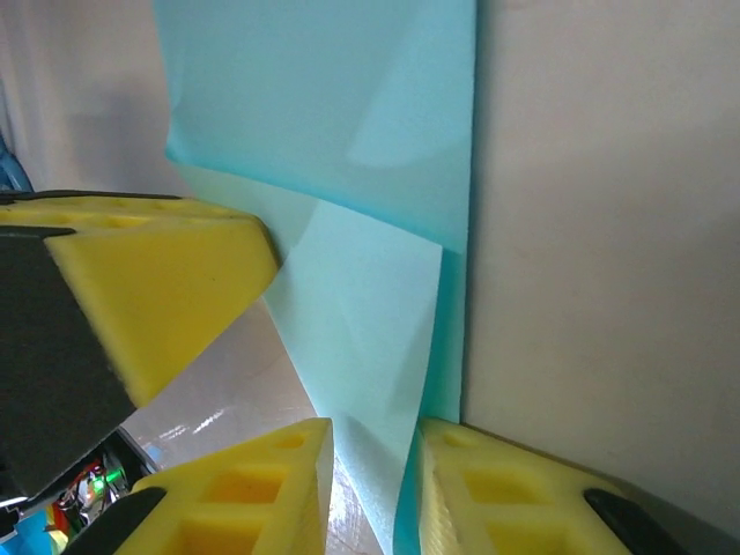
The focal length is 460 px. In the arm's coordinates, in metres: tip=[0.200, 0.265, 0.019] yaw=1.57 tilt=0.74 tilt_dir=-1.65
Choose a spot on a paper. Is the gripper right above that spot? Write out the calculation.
Paper: at (337, 116)
Going straight down, the gripper lands at: (394, 424)
Error right in the image ≈ -0.016 m
Error up in the image ≈ 0.062 m
Image right, in the arm's axes = (cos(yaw), sin(yaw)) = (cos(1.57), sin(1.57)) = (0.001, 1.000)
Image up, in the arm's axes = (-sin(yaw), cos(yaw)) = (-1.000, 0.001)
Move = error right * image right + error up * image up = -0.016 * (0.001, 1.000) + 0.062 * (-1.000, 0.001) = (-0.062, -0.016) m
Target = tip + move = (0.200, 0.265) + (-0.062, -0.016) = (0.138, 0.249) m
Length of the move = sqrt((-0.062)^2 + (-0.016)^2) = 0.064 m
Lined up (within 0.02 m)? 0.064 >= 0.02, so no
